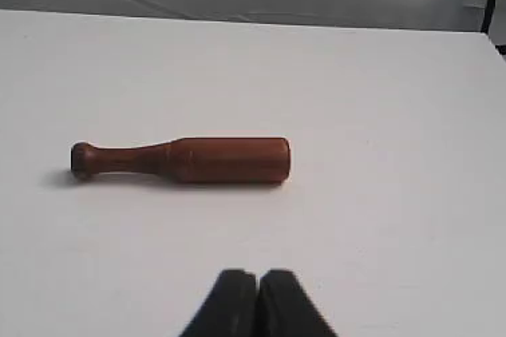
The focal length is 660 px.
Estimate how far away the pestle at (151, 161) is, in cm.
44.5
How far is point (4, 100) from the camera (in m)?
0.53
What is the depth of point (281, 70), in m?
0.61
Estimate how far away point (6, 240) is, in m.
0.40
